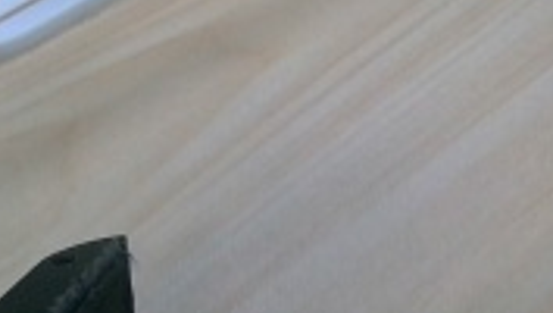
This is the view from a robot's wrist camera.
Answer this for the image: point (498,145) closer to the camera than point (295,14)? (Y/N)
Y.
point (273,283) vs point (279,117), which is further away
point (279,117)
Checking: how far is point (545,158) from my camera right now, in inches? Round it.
6
